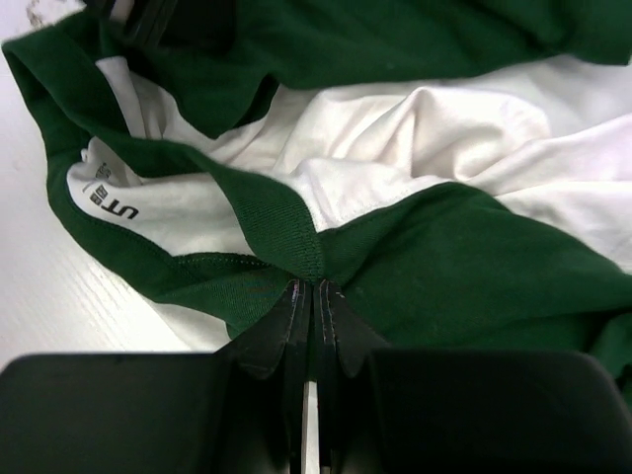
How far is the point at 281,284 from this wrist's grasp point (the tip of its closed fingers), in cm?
2.8

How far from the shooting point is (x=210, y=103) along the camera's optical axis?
21.0 cm

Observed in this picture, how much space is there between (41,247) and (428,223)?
0.689 ft

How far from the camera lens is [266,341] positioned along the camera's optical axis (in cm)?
8.6

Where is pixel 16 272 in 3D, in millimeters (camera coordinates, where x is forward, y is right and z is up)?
(215, -166, -21)

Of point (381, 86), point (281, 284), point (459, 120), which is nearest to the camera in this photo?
point (281, 284)

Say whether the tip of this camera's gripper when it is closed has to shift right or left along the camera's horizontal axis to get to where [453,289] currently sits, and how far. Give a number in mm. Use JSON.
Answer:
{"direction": "right", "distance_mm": 62}

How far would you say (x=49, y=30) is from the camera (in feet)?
0.619

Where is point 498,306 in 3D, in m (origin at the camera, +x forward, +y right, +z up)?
(0.170, 0.081, -0.031)

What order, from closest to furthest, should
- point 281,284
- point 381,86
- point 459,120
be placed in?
point 281,284
point 459,120
point 381,86

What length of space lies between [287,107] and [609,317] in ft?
0.639

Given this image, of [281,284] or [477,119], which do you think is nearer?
[281,284]

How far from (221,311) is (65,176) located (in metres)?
0.106

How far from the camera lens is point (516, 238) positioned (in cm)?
17.6

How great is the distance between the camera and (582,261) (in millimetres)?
170

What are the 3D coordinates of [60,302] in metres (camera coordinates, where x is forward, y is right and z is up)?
(0.215, -0.141, -0.038)

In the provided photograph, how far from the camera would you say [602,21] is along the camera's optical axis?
0.670ft

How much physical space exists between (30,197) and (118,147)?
0.074 metres

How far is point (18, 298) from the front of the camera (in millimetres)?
214

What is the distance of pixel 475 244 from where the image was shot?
0.572 ft

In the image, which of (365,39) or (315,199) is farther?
(365,39)

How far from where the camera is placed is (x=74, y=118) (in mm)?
186

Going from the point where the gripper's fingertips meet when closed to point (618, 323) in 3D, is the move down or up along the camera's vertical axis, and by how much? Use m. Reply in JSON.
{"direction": "down", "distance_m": 0.019}

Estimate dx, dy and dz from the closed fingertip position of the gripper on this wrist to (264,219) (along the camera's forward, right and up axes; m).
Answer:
(0.017, -0.021, 0.027)

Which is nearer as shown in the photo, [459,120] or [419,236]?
[419,236]

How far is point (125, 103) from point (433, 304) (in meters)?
0.184

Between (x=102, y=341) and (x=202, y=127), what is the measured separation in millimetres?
131
